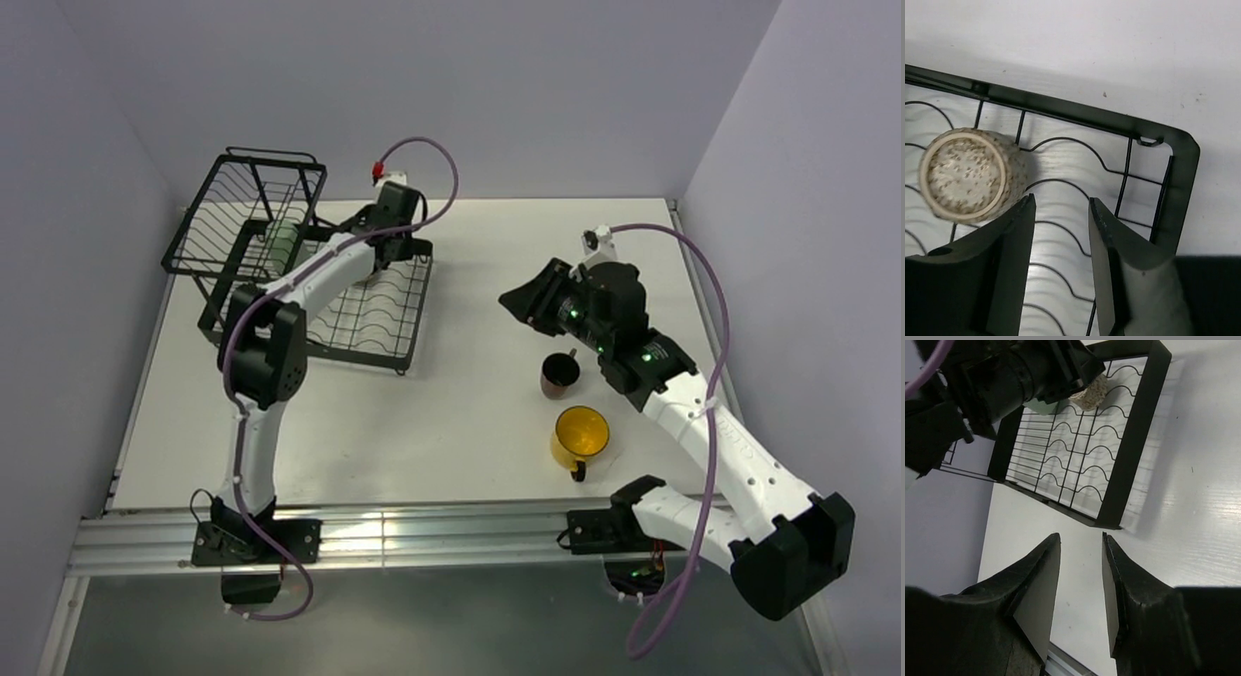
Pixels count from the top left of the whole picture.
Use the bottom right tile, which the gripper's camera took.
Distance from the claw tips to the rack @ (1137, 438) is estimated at 28.6 centimetres.
